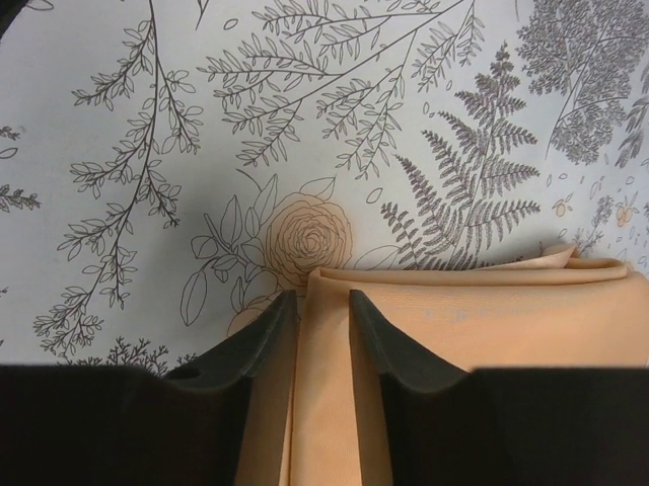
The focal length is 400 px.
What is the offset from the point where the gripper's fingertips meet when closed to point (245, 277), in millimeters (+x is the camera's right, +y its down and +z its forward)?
(-29, -8, 2)

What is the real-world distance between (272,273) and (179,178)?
4.9 centimetres

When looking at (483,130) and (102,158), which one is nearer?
(102,158)

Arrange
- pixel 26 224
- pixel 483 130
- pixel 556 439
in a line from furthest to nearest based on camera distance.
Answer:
pixel 483 130
pixel 26 224
pixel 556 439

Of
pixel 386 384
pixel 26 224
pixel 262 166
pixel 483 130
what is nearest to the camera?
pixel 386 384

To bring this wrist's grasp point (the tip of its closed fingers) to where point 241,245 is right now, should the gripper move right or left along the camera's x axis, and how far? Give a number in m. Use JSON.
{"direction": "left", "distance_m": 0.030}

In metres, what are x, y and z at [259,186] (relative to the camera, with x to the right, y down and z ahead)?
(-0.024, -0.023, 0.148)

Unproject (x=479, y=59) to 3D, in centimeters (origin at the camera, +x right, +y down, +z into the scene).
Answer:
(7.2, -8.8, 18.5)

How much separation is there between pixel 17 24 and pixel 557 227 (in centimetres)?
25.6

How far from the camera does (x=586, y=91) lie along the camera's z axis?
223mm

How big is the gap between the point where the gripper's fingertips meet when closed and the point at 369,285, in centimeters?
2.2

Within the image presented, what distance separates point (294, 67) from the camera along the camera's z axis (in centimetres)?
14.7

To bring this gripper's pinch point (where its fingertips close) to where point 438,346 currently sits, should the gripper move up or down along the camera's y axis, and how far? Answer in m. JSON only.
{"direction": "down", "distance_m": 0.026}

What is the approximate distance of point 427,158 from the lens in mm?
180

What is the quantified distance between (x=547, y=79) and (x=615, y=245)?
0.127 m

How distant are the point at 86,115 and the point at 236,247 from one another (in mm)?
63

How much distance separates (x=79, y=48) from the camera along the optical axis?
0.384 ft

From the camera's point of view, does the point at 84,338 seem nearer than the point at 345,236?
Yes

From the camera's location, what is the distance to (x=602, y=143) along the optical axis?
0.237 meters

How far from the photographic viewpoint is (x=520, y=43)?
0.195 metres

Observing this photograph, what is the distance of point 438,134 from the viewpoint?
0.594ft

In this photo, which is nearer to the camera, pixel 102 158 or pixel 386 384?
pixel 386 384

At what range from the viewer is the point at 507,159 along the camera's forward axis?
20.3cm

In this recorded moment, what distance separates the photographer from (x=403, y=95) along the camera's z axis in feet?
0.555

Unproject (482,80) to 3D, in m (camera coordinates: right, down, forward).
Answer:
(0.075, -0.079, 0.188)

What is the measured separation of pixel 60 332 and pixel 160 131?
2.87 inches
